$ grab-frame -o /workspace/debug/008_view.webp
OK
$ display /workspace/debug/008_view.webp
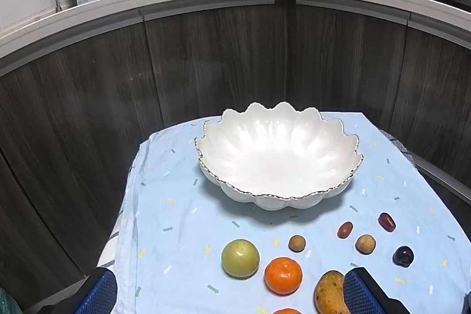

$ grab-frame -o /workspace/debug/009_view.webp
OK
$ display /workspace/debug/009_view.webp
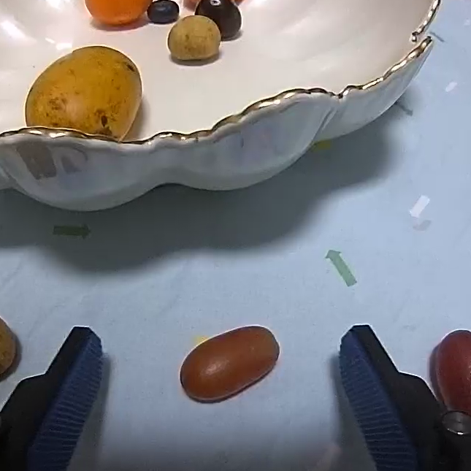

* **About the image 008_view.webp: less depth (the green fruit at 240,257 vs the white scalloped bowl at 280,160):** The green fruit
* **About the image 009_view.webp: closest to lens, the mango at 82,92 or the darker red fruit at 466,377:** The darker red fruit
